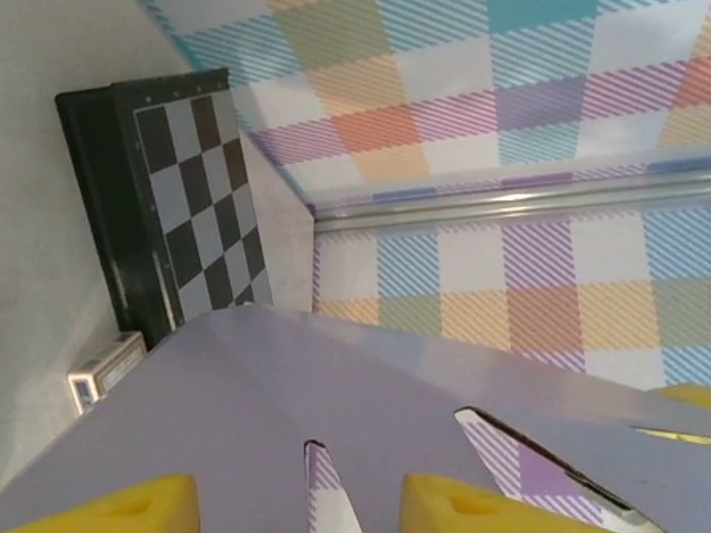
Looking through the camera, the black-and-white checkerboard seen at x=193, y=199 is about 44 cm away.
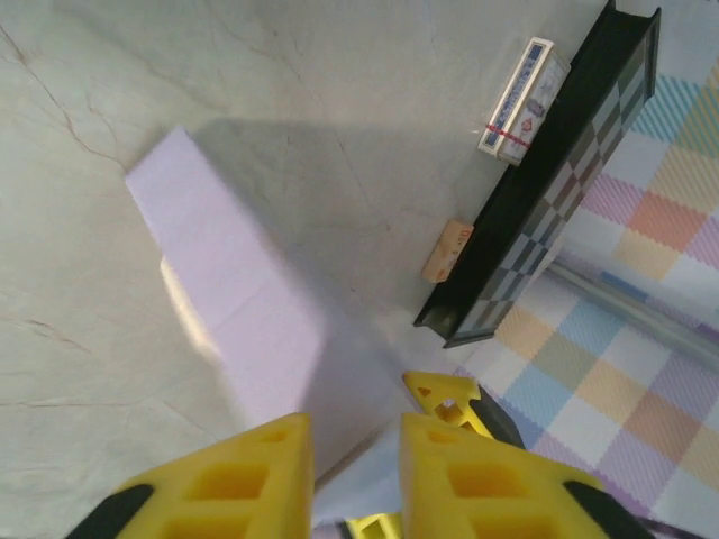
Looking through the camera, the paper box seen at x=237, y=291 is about 13 cm away.
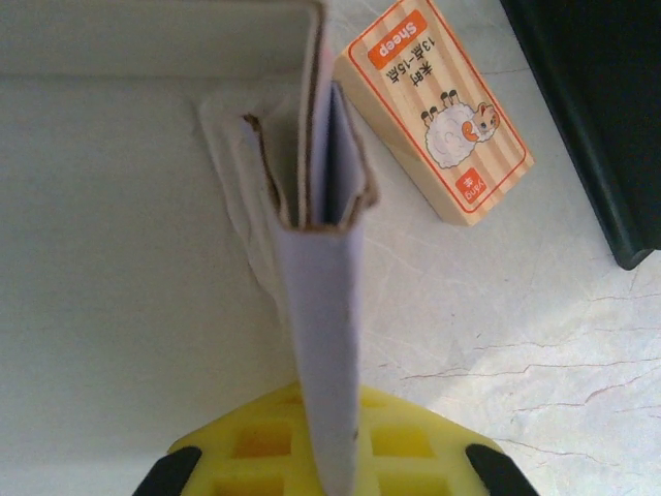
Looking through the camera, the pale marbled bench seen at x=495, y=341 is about 14 cm away.
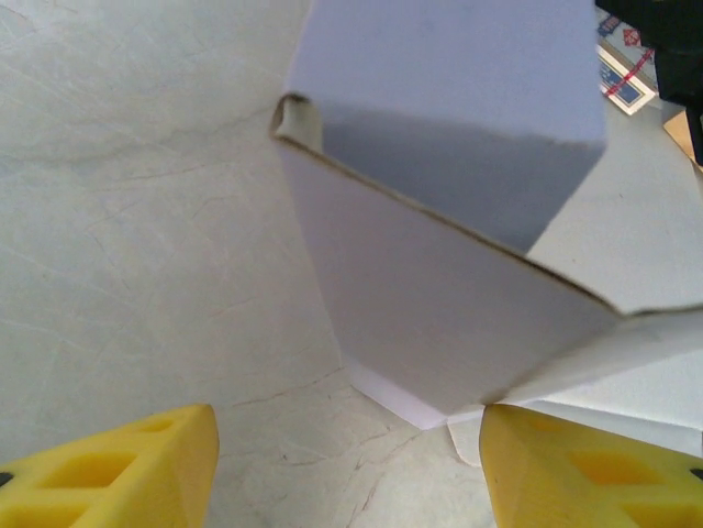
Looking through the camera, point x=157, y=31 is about 18 cm away.
